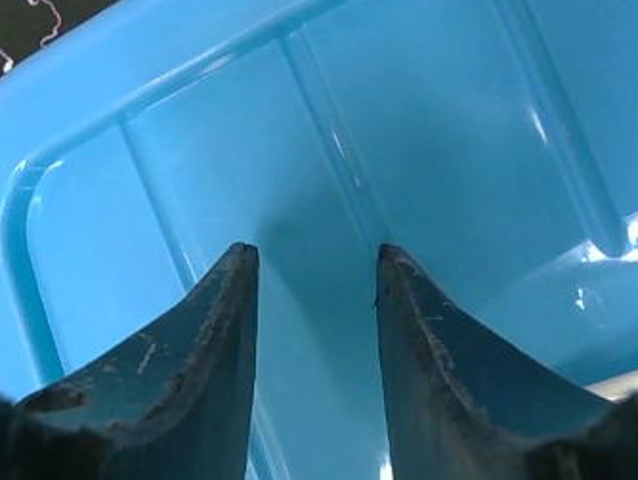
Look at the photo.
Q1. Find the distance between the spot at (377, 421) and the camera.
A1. 6.1 in

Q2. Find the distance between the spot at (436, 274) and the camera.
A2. 5.7 in

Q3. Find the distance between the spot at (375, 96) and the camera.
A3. 5.5 in

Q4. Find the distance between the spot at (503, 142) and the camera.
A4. 5.3 in

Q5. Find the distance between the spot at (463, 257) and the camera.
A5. 5.6 in

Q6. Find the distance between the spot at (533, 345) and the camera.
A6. 5.6 in

